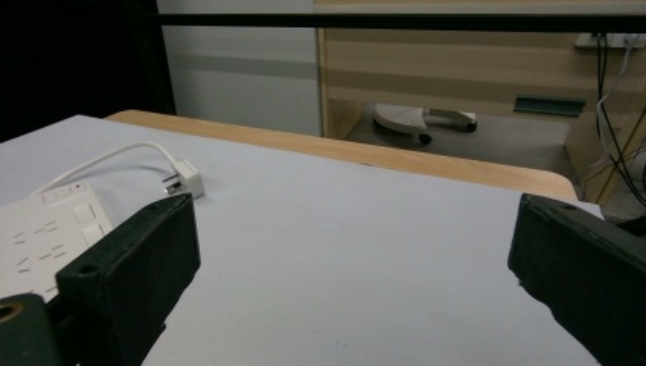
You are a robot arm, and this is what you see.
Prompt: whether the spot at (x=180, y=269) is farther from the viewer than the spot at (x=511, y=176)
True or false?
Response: false

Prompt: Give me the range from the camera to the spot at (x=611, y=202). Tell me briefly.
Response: 53.2 in, roughly.

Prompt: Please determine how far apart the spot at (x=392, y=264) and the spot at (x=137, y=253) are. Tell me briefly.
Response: About 9.3 in, straight-line.

